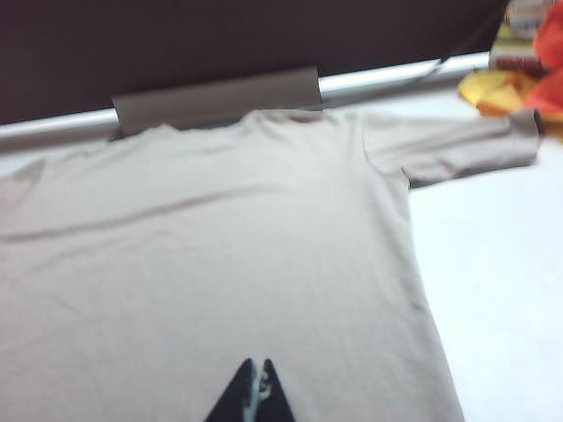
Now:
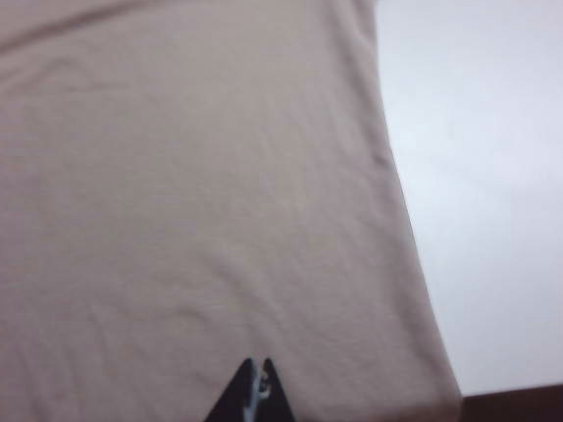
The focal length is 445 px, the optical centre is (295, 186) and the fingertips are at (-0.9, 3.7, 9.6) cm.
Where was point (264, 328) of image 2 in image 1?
out of view
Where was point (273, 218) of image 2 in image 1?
[322, 351]
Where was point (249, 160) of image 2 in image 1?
[303, 304]
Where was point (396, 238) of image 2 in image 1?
[434, 371]
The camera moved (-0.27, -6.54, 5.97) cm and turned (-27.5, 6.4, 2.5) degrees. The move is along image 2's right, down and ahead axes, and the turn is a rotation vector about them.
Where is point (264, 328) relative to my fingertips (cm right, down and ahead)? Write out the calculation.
Match in image 1: out of view, so can't triangulate
Depth by eye ≈ 25.5 cm
Right of the camera = (x - centre x) * depth / focal length = (264 - 295) * 25.5 / 445 = -1.8 cm
Down from the camera = (y - centre y) * depth / focal length = (328 - 186) * 25.5 / 445 = 8.1 cm
From the fingertips = (right, down, depth) - fingertips = (-1.8, 8.1, 25.5) - (-0.9, 3.7, 9.6) = (-0.9, 4.4, 15.9) cm
Between the fingers? no
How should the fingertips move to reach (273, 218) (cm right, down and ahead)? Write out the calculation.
Match in image 1: (322, 351)
Lens distortion: small
Corrected for the turn = (322, 351) rotated by (27.5, -6.4, -2.5) degrees = (273, 130)
Parallax in y = 130 - 218 = -88 px
Pixels from centre = 130 - 186 = -56 px
Depth = (focal length * move down - pixels from centre * move ahead) / parallax = (445 * (-6.54) - (-56) * 5.97) / (-88) = (-2910.3 - (-334.32)) / (-88) = -2575.98 / (-88) = 29.3 cm
Right of the camera = (x - centre x) * depth / focal length = (273 - 295) * 29.3 / 445 = -1.4 cm
Down from the camera = (y - centre y) * depth / focal length = (218 - 186) * 29.3 / 445 = 2.1 cm
From the fingertips = (right, down, depth) - fingertips = (-1.4, 2.1, 29.3) - (-0.9, 3.7, 9.6) = (-0.5, -1.6, 19.7) cm
Between the fingers? no
